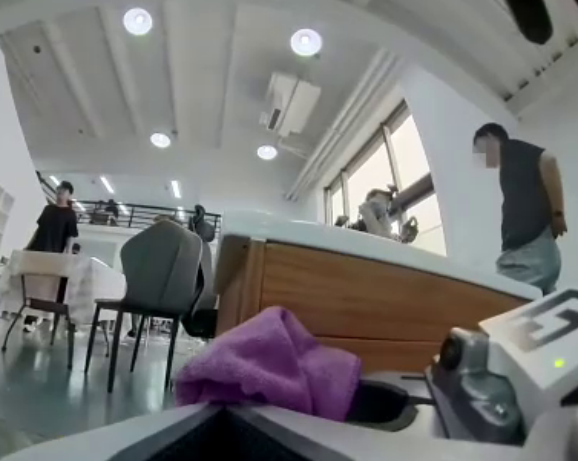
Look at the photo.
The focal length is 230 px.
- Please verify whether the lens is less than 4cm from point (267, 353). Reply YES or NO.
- NO
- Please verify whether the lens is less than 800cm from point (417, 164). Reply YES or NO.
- YES
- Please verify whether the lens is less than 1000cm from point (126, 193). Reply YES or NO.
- YES
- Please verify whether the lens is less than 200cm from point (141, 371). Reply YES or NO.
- YES
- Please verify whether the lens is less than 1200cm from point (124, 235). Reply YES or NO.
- YES
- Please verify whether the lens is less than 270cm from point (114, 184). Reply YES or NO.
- NO
